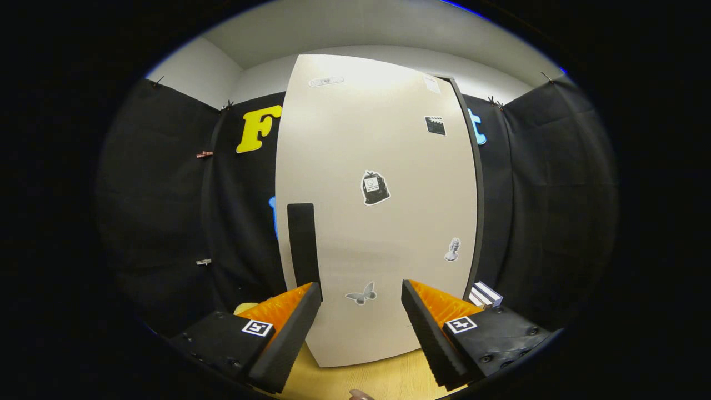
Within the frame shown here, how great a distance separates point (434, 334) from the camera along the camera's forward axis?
0.06 meters

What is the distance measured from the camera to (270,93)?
844mm

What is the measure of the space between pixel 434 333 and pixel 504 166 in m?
1.06

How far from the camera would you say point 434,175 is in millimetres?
266

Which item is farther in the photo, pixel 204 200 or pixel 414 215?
pixel 204 200

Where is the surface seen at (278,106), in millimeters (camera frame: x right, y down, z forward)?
(-467, -664, 815)

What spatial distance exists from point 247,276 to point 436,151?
1.01 meters

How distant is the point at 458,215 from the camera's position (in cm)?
27.5

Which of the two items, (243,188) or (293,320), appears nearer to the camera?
(293,320)

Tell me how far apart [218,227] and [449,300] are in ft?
3.39

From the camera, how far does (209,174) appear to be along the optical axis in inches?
28.86

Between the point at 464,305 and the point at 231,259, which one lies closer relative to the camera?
the point at 464,305

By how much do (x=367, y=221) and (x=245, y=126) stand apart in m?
1.05

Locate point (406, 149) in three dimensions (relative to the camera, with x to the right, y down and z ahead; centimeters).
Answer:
(7.1, -10.0, 25.7)

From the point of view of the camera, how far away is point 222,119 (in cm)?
78.5

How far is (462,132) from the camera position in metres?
0.28

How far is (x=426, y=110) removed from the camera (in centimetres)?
26.5

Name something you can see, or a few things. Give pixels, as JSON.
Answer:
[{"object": "tall dark handle strip", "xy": [302, 245]}]
